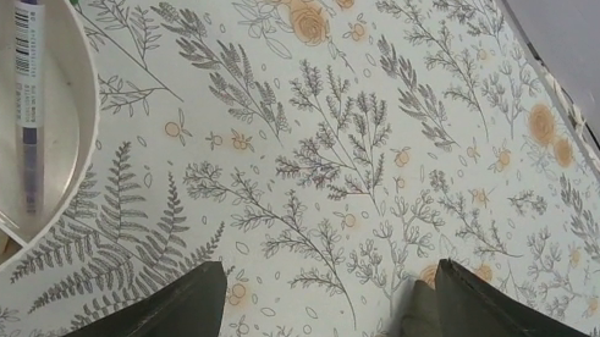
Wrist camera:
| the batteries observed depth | Batteries not visible |
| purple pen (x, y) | column 27, row 48 |
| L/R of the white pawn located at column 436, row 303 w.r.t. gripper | No white pawn in this image |
